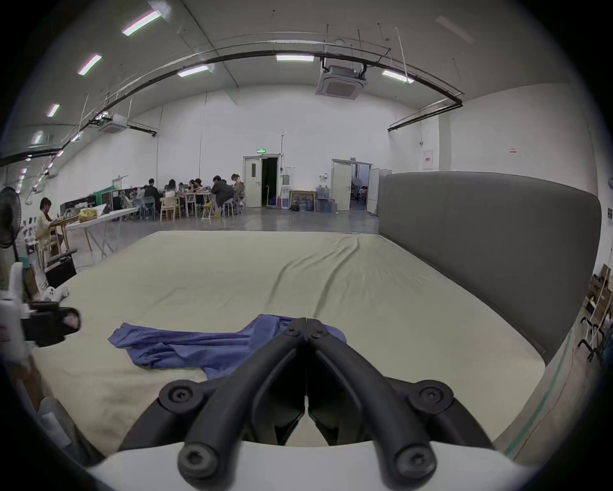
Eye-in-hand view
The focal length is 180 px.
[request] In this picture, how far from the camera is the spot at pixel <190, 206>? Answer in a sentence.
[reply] Seen from the camera, the spot at pixel <190, 206> lies at a depth of 506.5 cm.
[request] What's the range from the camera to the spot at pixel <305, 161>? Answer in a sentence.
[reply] In camera coordinates, the spot at pixel <305, 161> has a depth of 676.3 cm.
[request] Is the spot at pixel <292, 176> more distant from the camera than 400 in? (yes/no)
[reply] no
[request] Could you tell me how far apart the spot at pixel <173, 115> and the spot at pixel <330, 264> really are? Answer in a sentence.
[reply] The segment joining the spot at pixel <173, 115> and the spot at pixel <330, 264> has a length of 980.0 cm.
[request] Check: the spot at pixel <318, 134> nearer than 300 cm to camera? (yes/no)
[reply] no
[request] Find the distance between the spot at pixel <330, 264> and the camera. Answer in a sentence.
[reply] The range from the camera to the spot at pixel <330, 264> is 82.3 cm.
